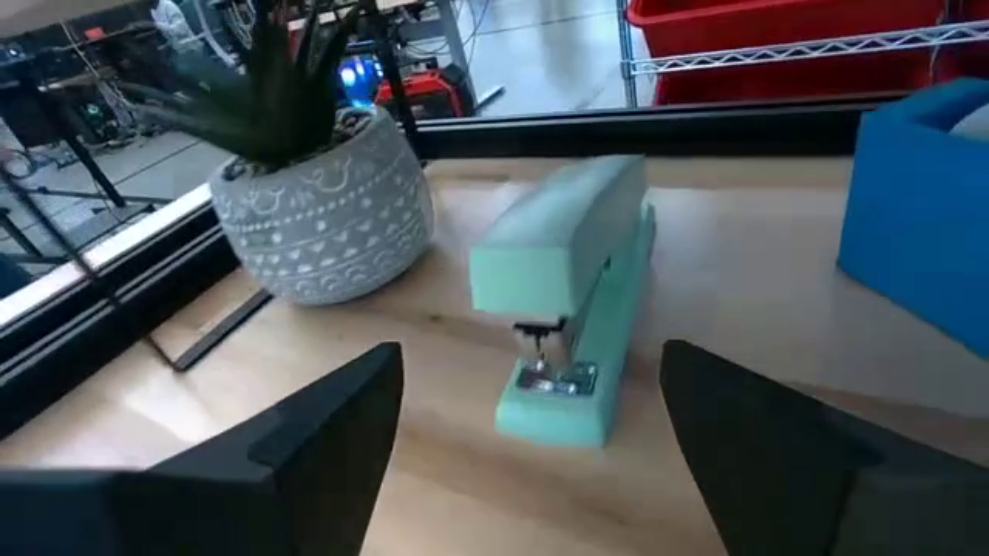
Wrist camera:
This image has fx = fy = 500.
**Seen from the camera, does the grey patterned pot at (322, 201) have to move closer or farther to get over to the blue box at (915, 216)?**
closer

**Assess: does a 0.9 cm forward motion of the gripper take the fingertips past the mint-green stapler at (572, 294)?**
no

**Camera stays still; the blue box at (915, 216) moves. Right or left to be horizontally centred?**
left

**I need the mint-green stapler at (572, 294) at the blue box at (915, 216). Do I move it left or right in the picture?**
right

